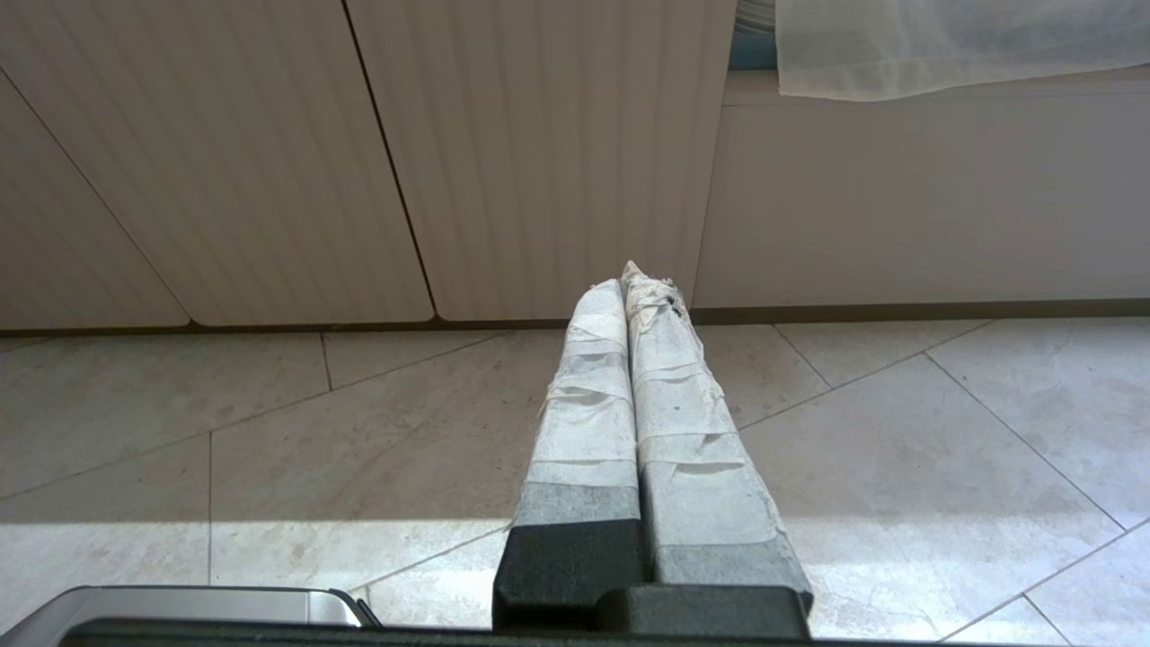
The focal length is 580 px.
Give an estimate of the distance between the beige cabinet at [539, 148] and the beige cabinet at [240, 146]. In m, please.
0.374 m.
